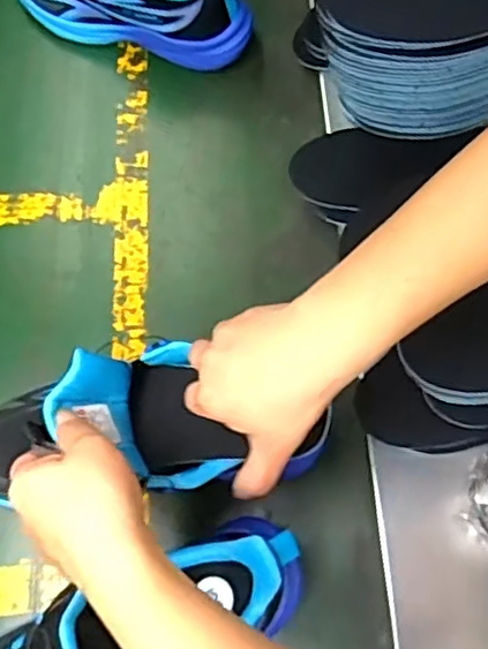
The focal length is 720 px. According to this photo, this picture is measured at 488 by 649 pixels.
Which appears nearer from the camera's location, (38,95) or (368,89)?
(368,89)

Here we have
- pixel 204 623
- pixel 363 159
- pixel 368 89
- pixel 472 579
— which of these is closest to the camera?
pixel 204 623

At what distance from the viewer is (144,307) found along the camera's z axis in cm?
59.4

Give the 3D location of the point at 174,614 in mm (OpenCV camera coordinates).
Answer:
(-27, 120, 320)

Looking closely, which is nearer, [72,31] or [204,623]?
[204,623]

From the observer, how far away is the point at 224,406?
39.0cm

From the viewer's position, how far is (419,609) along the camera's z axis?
0.652m

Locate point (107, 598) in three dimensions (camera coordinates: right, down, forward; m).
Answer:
(-0.058, 0.119, 0.339)

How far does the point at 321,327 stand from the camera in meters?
0.359

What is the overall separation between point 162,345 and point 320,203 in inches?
7.45

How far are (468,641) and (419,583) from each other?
6.0cm

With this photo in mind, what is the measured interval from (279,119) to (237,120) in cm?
4.0

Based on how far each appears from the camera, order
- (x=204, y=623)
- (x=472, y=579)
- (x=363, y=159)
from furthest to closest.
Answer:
1. (x=472, y=579)
2. (x=363, y=159)
3. (x=204, y=623)

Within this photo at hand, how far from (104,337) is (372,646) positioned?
0.300 m

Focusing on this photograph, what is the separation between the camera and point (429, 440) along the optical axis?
0.502 meters

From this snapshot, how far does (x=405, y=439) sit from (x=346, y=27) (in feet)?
0.953

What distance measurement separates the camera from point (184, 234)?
24.33 inches

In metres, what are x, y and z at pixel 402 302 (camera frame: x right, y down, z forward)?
(0.076, -0.012, 0.336)

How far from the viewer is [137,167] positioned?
63.9cm

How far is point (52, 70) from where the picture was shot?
68.6cm

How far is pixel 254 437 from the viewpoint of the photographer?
15.47 inches
